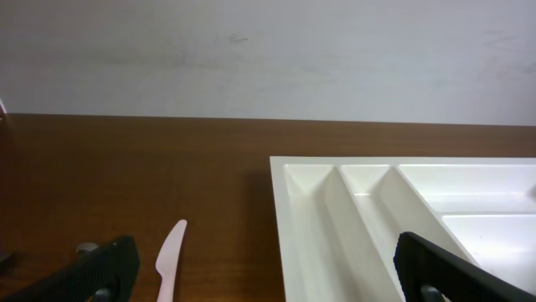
Q1. what's the side-to-side gap from the fingers to the knife at x=168, y=256
(in cm)
A1. left 10.5

Q2. In gripper-forward terms, how far away is the knife at x=168, y=256 from the tips (cm)? Number only.
A2. 13.6

Q3. For alignment with the knife at x=168, y=256, how much vertical motion in the tool frame does the gripper need (cm)?
A3. down 15.1

